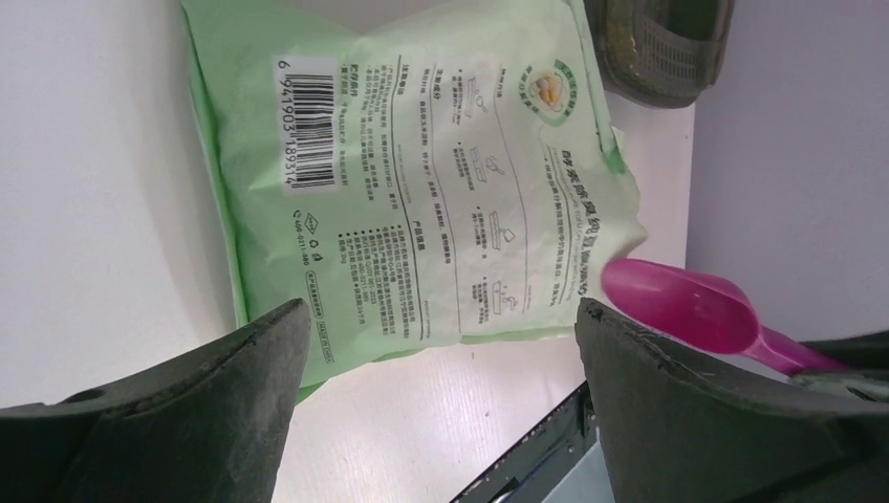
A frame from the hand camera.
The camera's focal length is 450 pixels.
From the wrist camera's view, which side of the magenta scoop at 680,301 faces toward the gripper: right or left? left
Hit the magenta scoop at 680,301 sideways toward the nearest side edge of the frame. Which way is that, left or right? right
